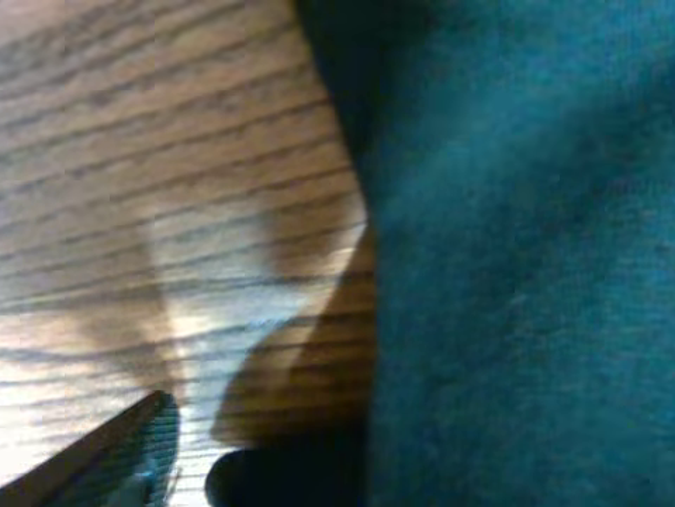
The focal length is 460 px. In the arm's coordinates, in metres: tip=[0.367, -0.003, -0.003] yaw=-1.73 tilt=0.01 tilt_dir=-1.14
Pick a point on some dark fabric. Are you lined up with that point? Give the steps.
Dark fabric: at (560, 254)
Spot straight below the gripper: (333, 395)
Error right in the image ≈ 0.032 m
Error up in the image ≈ 0.044 m
Image right, in the arm's axes = (cos(yaw), sin(yaw)) = (cos(-1.73), sin(-1.73)) = (-0.159, -0.987)
Image up, in the arm's axes = (-sin(yaw), cos(yaw)) = (0.987, -0.159)
Move = error right * image right + error up * image up = 0.032 * (-0.159, -0.987) + 0.044 * (0.987, -0.159) = (0.038, -0.039) m
Goal = tip + move = (0.367, -0.003) + (0.038, -0.039) = (0.405, -0.042) m
Length of the move = sqrt(0.038^2 + (-0.039)^2) = 0.054 m
Lined up (within 0.02 m)? 0.054 >= 0.02, so no
